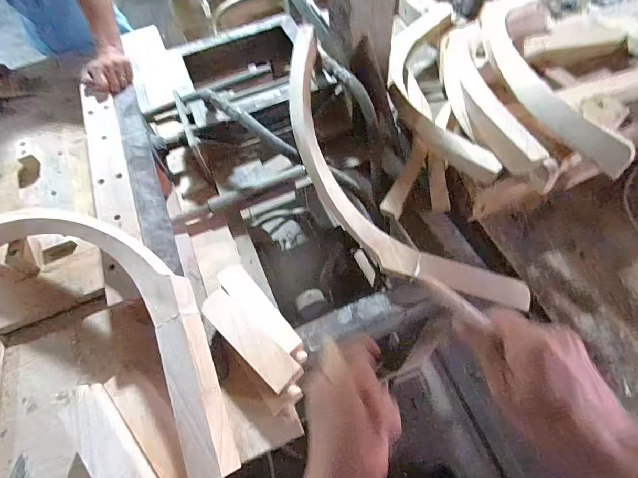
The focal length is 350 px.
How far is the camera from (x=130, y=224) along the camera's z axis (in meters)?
0.561

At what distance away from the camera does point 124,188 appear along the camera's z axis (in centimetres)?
60.3

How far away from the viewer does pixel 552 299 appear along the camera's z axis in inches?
23.17

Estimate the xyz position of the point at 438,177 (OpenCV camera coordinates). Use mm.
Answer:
(218, -111, 642)

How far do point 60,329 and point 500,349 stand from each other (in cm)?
65.5

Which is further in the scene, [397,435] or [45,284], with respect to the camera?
[45,284]

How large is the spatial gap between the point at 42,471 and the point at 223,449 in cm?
31.4

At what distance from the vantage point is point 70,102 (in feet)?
3.000

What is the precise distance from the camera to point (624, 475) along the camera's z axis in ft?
0.671

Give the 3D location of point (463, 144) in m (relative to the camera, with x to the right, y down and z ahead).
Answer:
(0.245, -0.161, 0.601)

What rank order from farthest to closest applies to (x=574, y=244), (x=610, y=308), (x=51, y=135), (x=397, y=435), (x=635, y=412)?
(x=51, y=135) → (x=574, y=244) → (x=610, y=308) → (x=635, y=412) → (x=397, y=435)

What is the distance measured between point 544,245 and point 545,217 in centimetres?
6.2

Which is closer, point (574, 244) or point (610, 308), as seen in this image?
point (610, 308)

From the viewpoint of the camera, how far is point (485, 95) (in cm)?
58.8

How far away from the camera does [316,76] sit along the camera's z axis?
734 mm

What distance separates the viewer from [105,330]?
58.4 cm

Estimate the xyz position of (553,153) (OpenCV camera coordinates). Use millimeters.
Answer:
(379, -138, 571)

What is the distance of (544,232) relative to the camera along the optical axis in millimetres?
658

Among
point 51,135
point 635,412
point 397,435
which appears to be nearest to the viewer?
point 397,435

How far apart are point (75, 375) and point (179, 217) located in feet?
0.984

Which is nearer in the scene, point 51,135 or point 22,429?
point 22,429

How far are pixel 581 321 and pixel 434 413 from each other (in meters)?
0.281

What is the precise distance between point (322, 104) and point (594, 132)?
18.44 inches
